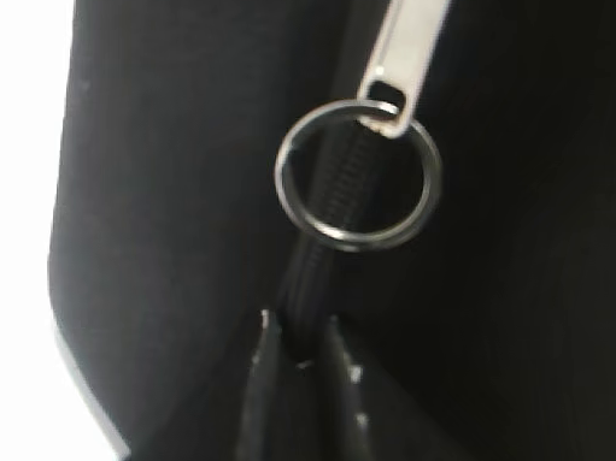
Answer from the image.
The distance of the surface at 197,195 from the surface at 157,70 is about 31 mm.
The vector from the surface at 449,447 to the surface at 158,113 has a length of 97 mm.
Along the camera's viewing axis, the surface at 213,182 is 139 mm out.
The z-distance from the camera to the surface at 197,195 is 142 mm.
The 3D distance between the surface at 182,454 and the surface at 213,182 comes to 78 mm.
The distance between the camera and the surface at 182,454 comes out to 71 mm.
